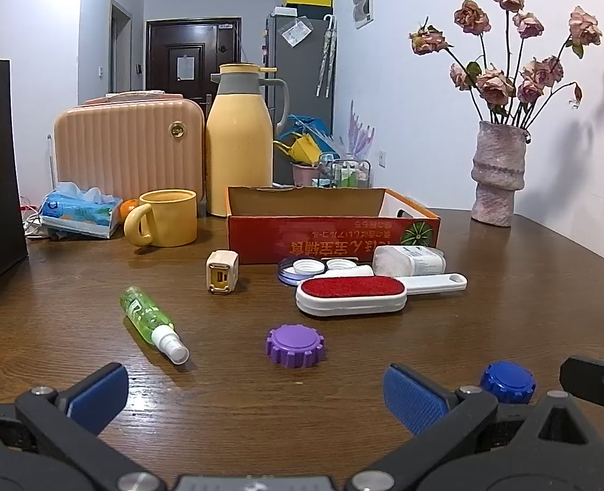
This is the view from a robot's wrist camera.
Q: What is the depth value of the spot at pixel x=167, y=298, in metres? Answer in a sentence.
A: The spot at pixel x=167, y=298 lies at roughly 0.456 m from the camera.
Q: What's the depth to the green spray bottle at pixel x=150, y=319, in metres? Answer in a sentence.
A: The estimated depth of the green spray bottle at pixel x=150, y=319 from the camera is 0.360 m.
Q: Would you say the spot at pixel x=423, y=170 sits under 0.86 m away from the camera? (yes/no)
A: No.
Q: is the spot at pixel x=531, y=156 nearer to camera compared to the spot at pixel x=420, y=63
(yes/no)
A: Yes.
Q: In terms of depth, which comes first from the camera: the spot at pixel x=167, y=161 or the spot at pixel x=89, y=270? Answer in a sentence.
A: Looking at the spot at pixel x=167, y=161 and the spot at pixel x=89, y=270, what sits nearer the lens is the spot at pixel x=89, y=270.
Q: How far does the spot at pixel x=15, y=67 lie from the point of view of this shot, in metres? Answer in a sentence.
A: Measured from the camera, the spot at pixel x=15, y=67 is 2.254 m away.
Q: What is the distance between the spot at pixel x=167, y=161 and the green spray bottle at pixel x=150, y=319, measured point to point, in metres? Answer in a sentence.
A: A string stretched from the spot at pixel x=167, y=161 to the green spray bottle at pixel x=150, y=319 would measure 0.456 m.
